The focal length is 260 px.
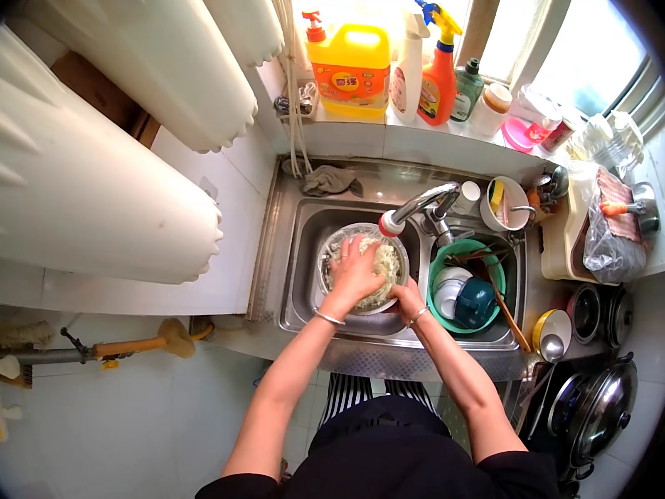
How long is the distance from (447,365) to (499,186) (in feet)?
1.507

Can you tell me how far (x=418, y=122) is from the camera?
0.499 m

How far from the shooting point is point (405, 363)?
0.578 meters

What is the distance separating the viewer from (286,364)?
35.3 cm

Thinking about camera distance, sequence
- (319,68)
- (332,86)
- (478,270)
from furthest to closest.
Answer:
(478,270)
(332,86)
(319,68)

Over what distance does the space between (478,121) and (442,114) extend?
4.50 inches

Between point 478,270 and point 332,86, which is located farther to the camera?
point 478,270

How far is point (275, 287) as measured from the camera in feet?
2.152

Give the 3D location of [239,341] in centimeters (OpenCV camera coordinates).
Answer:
(-28.6, 28.7, 71.9)

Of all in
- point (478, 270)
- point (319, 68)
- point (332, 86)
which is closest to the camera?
point (319, 68)

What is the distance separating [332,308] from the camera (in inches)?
16.13

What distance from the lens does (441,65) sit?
33.8cm

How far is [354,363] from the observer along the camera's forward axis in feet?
1.943

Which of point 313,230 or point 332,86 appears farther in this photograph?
point 313,230

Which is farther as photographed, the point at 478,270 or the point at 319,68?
the point at 478,270

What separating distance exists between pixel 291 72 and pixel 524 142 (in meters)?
0.552

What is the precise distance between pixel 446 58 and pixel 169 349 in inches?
29.26

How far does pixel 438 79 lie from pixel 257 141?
0.427 meters

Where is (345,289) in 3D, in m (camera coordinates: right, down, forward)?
(0.022, 0.068, 0.429)

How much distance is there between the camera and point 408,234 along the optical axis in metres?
0.709

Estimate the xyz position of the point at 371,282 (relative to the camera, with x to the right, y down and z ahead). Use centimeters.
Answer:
(7.0, 5.9, 44.9)

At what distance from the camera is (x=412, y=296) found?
1.539 ft

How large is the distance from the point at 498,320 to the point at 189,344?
842mm
